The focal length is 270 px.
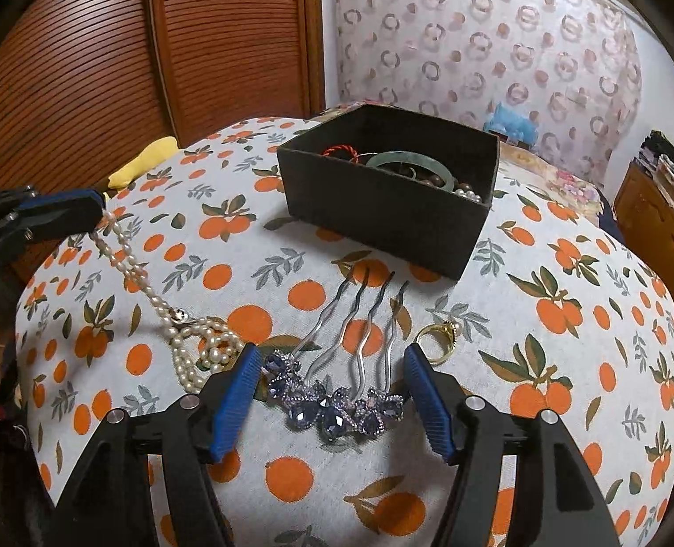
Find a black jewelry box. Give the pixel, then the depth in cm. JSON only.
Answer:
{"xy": [391, 204], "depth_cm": 14.2}

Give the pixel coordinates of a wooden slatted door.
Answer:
[113, 72]

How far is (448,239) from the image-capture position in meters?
0.14

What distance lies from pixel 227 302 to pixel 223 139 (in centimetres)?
30.2

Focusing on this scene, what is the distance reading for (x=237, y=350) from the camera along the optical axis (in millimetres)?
130

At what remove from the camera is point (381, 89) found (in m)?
1.75

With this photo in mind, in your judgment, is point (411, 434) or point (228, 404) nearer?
point (228, 404)

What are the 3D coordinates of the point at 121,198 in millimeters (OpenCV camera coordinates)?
(-276, -99, 259)

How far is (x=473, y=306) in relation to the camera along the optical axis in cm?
14.3

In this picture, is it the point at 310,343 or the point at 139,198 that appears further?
the point at 139,198

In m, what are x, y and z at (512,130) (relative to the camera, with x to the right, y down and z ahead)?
(1.191, -0.976, 1.370)

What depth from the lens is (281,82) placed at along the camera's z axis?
3.202ft

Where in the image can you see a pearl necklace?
[161, 310]

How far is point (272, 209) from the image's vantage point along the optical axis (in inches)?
8.18

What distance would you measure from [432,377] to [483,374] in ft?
0.16

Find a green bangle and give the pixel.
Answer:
(408, 159)

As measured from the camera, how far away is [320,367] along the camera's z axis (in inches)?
4.90

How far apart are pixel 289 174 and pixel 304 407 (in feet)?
0.45

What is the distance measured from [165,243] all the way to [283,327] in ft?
0.44

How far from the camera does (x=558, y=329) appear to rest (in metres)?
0.13

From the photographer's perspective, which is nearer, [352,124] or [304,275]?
[304,275]

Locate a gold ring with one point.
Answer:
[440,338]
